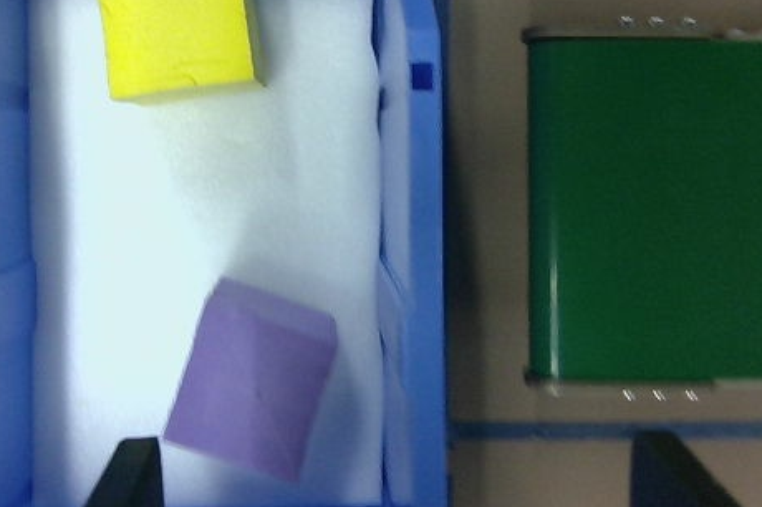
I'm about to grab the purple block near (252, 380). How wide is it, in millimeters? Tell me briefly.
Measured across, the purple block near (252, 380) comes to 59 mm.
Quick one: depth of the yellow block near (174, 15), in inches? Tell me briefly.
Relative to the camera, the yellow block near (174, 15) sits at a depth of 12.5 in.
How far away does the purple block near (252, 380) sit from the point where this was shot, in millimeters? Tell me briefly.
The depth of the purple block near (252, 380) is 328 mm.
